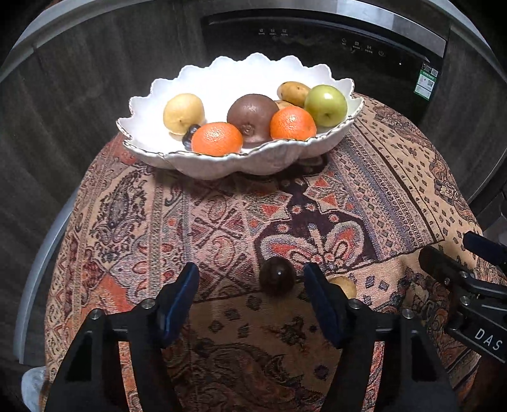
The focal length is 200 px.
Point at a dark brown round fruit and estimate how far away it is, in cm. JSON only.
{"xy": [277, 276], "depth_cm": 12.0}
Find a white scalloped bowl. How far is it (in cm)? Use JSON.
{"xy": [226, 80], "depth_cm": 26.7}
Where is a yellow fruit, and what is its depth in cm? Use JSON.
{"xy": [183, 110], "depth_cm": 19.1}
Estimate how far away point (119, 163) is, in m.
0.23
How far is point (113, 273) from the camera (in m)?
0.14
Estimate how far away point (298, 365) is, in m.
0.10
